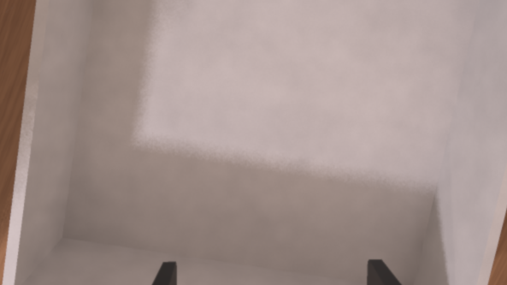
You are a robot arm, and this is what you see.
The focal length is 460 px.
Question: how do i move the hand so it points straight at the surface at column 297, row 104, left/right and up/down
Answer: Right 2.9 centimeters / up 2.8 centimeters.

Question: Project the fingertip-to-surface at column 297, row 104 vector onto the approach axis: how long is it?
Answer: Around 17.9 centimeters.

Question: Given the gripper's current pointing direction, how far ahead of the fingertips is the bin at column 271, row 96?
Answer: Around 17.9 centimeters.

